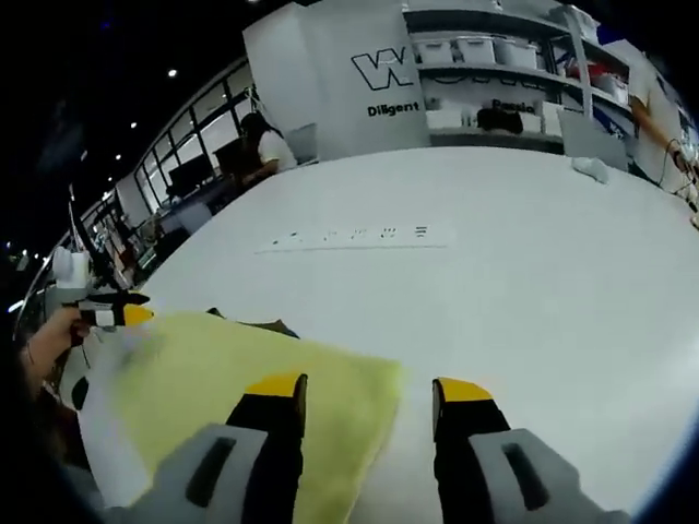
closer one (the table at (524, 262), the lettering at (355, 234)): The table.
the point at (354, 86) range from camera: 70.8 inches.
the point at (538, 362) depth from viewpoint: 4.9 inches.
